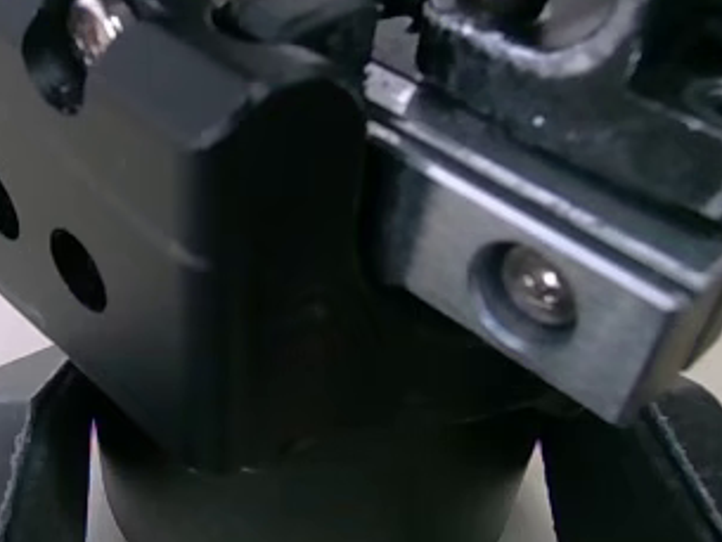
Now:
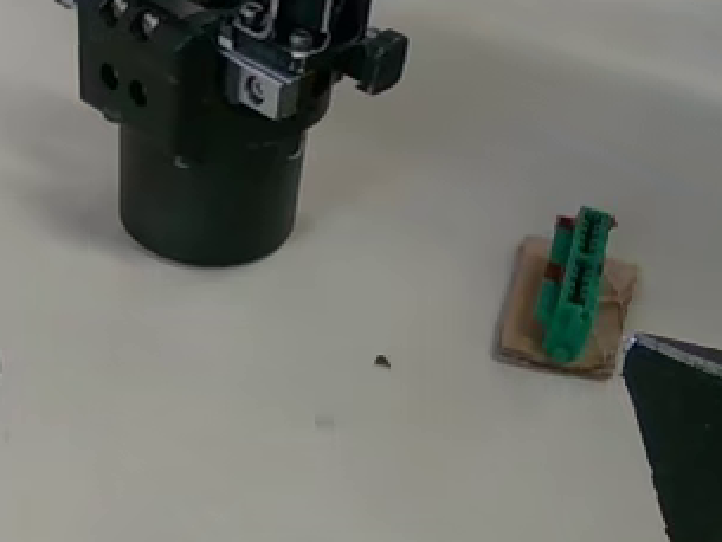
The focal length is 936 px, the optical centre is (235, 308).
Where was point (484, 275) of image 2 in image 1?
out of view
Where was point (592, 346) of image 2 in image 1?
out of view
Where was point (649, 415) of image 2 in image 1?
on the gripper
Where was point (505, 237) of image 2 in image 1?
out of view
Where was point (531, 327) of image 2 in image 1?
out of view
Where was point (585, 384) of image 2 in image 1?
out of view
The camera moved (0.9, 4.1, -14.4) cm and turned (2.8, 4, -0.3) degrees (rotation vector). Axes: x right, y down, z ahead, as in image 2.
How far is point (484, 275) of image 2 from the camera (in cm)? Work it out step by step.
In image 1: out of view, so can't triangulate
Depth: about 24.4 cm
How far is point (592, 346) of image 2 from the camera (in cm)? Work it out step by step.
In image 1: out of view, so can't triangulate
Depth: about 22.3 cm
